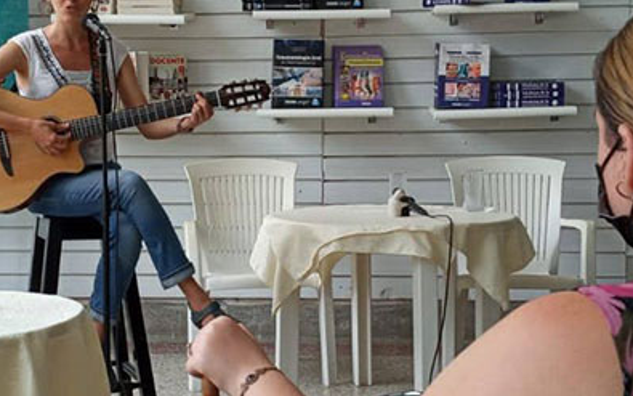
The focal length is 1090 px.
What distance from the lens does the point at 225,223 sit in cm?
506

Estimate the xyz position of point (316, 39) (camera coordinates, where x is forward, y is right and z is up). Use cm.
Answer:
(554, 0, 81)

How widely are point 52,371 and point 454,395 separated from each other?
1583 millimetres

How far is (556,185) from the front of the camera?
5.12 m

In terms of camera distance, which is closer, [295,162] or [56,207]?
[56,207]

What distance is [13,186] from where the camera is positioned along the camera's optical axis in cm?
393

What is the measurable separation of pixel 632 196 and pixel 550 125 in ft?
14.9

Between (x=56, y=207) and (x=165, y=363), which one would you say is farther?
(x=165, y=363)

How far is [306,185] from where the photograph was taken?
18.5ft

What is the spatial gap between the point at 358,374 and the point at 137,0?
7.01 ft

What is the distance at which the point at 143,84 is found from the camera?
540 cm

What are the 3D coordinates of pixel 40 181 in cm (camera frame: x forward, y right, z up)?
(385, -99, 6)

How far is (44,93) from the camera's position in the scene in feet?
12.9

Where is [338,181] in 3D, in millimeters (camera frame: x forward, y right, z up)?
(5622, 114, 82)

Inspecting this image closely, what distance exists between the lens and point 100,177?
3755mm

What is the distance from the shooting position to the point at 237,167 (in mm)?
5155

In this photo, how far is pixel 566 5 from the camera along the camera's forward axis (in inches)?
207

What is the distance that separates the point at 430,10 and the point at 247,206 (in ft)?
4.51

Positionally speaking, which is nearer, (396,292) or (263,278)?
(263,278)

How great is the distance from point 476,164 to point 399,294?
2.74ft

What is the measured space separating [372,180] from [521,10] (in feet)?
3.65
